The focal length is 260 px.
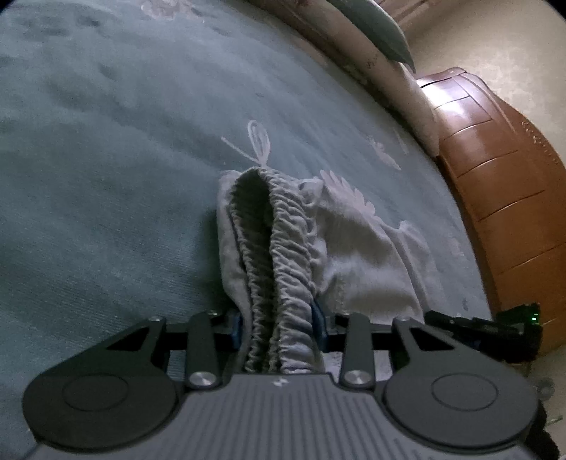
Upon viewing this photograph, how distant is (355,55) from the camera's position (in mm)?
699

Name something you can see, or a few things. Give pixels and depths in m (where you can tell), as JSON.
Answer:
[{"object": "wooden headboard", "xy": [502, 170]}, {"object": "ruched elastic waistband", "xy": [287, 255], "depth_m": 0.136}, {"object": "teal bedspread", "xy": [106, 159], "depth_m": 0.122}]

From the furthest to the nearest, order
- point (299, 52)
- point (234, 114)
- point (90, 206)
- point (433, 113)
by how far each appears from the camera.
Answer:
point (433, 113) → point (299, 52) → point (234, 114) → point (90, 206)

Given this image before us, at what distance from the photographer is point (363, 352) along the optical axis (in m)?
0.072

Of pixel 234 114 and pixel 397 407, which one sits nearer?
pixel 397 407

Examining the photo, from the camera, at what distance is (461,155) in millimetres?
1009

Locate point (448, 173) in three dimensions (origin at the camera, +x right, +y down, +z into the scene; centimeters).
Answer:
(79.6, -30.2, 103.3)

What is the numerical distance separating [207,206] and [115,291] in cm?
7.6

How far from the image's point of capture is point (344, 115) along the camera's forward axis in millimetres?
441

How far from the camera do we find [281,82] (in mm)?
326

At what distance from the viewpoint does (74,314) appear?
0.084m

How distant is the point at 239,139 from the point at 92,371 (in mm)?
193

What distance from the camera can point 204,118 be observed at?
0.616 feet

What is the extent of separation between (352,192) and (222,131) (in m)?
0.173

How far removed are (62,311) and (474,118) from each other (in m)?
1.608

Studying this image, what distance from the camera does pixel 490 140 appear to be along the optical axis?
90.6 cm

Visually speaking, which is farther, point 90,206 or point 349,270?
point 349,270

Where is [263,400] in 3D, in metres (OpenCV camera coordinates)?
(-0.004, 0.038, 0.052)
